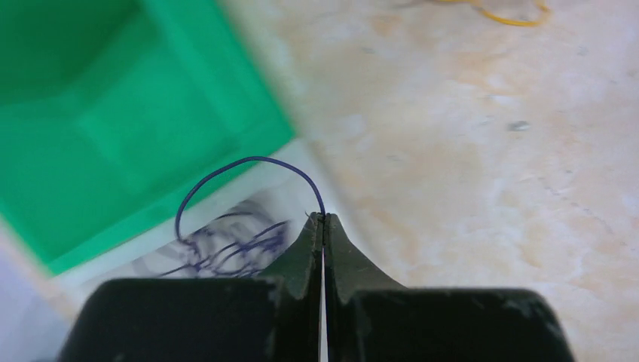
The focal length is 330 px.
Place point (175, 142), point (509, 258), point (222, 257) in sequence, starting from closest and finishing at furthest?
point (509, 258)
point (175, 142)
point (222, 257)

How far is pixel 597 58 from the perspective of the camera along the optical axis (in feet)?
0.46

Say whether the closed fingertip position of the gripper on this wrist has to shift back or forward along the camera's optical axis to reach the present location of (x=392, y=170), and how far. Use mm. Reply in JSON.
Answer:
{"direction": "forward", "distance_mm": 43}

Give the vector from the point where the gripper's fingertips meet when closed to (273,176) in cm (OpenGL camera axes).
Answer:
(-2.6, 2.2, -1.5)

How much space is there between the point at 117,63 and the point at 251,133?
0.416 feet

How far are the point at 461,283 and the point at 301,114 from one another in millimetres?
150

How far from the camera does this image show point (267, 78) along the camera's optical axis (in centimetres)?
19.0

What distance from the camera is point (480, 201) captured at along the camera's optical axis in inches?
7.27

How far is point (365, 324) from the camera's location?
31mm

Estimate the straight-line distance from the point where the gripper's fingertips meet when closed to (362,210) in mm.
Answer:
65

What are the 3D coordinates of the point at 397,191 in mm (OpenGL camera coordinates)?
(44, -7, -197)

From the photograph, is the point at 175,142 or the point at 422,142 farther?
the point at 175,142

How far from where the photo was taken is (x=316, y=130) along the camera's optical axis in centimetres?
19.5

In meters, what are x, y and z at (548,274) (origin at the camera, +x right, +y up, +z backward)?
(0.133, -0.055, -0.192)

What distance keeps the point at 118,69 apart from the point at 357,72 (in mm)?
161

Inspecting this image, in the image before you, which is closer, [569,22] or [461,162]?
[569,22]

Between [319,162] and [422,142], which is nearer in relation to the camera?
[422,142]

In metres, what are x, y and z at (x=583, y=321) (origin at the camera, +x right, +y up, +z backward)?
(0.160, -0.087, -0.198)

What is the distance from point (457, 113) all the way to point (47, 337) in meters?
0.55

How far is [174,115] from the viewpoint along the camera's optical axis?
217 mm

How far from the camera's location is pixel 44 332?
415 millimetres

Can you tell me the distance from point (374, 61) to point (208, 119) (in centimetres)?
11.2

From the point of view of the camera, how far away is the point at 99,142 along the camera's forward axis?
247 mm

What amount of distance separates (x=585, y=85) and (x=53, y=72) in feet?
0.95

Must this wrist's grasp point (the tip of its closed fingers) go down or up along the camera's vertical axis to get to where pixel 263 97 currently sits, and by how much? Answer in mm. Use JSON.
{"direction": "up", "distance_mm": 61}

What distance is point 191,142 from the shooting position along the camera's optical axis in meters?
0.22

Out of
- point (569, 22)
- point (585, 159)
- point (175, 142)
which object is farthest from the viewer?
point (175, 142)
